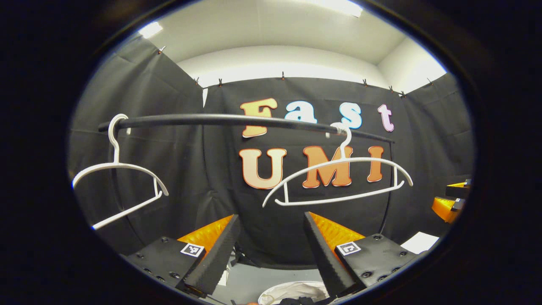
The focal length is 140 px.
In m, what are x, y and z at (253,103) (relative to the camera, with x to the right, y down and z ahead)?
(-0.155, -0.483, 1.058)

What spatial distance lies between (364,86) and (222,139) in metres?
1.46

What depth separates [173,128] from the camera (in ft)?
2.27

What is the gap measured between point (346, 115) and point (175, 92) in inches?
51.43

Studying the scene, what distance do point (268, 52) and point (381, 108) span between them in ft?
4.59

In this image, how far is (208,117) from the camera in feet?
0.61

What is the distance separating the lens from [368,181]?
33.17 inches

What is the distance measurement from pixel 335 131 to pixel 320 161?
664 millimetres

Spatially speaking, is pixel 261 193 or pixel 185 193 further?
pixel 261 193

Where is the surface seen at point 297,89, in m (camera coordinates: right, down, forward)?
(0.223, -0.632, 1.023)

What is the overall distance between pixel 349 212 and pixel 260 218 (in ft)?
2.35

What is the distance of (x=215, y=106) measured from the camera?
3.626 ft

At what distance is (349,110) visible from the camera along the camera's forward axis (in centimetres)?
92.1

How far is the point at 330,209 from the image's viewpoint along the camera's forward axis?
87.3cm

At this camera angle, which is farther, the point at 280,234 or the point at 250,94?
the point at 250,94

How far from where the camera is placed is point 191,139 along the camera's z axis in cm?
89.7

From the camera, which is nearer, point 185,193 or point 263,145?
point 185,193

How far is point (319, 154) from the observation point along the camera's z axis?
90.8 centimetres

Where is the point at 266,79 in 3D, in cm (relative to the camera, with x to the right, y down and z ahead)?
(-4.2, -79.8, 108.6)

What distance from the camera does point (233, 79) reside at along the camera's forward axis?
1.14 m

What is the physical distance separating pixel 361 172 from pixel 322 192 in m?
0.35
